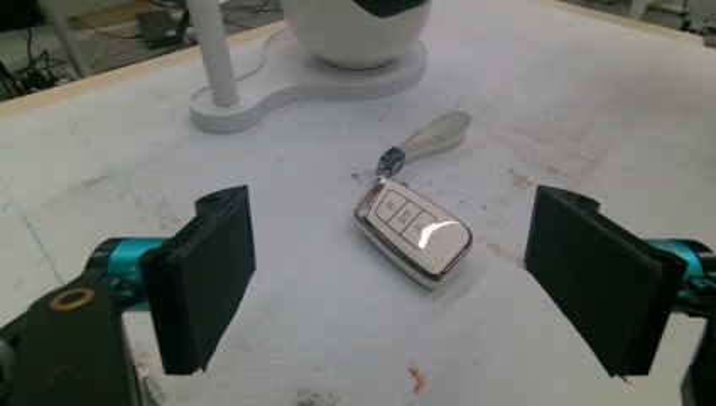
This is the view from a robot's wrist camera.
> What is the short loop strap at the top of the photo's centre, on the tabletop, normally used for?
holding or carrying the item it's attached to
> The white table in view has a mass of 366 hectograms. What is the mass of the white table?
The white table has a mass of 366 hectograms.
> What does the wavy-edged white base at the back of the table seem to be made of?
It seems to be made of plastic.
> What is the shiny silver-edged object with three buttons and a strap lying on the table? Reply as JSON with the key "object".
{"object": "car key fob"}
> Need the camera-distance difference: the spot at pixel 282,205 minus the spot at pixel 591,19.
-0.277 m
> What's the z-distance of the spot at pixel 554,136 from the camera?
0.301 m
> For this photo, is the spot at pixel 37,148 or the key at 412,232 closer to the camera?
the key at 412,232
